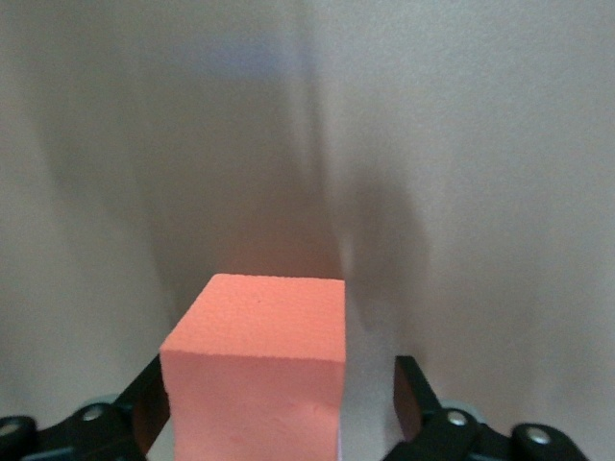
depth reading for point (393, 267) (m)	0.163
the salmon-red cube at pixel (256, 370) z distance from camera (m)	0.114
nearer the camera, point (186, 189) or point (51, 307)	point (186, 189)
